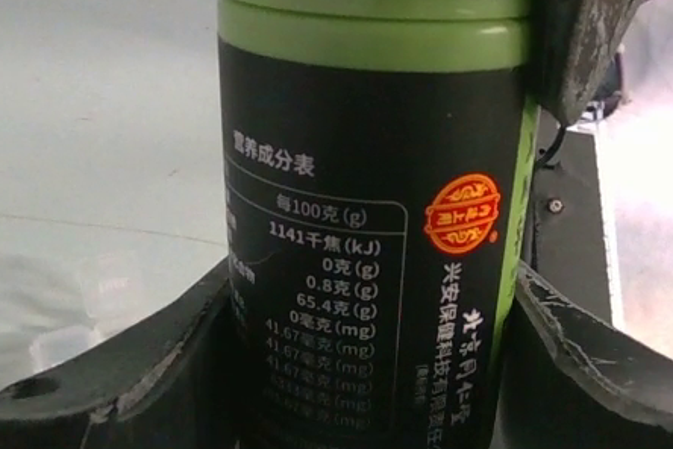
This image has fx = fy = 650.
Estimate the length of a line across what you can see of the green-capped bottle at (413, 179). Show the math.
True span ~ 4.5 cm
Endpoints: (225, 179), (529, 179)
Apparent span = 529 - 225 = 304 px
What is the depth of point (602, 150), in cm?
51.6
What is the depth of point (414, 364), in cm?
9.6
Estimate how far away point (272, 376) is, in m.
0.101
